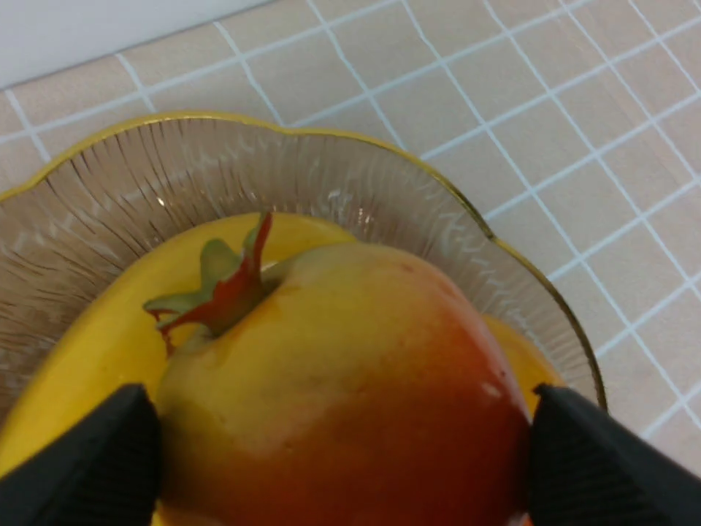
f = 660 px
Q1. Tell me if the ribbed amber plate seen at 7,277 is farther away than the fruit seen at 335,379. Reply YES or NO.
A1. YES

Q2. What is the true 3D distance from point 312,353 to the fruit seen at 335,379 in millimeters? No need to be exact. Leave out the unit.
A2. 5

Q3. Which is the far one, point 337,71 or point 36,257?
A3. point 337,71

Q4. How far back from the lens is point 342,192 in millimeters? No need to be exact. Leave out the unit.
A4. 261

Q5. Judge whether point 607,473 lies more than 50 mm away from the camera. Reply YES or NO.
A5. YES

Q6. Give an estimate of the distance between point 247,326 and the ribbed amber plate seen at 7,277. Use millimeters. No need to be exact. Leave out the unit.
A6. 136

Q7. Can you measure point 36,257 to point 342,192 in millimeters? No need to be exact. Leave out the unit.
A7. 113

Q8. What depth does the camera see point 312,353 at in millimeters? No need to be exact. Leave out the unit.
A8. 101

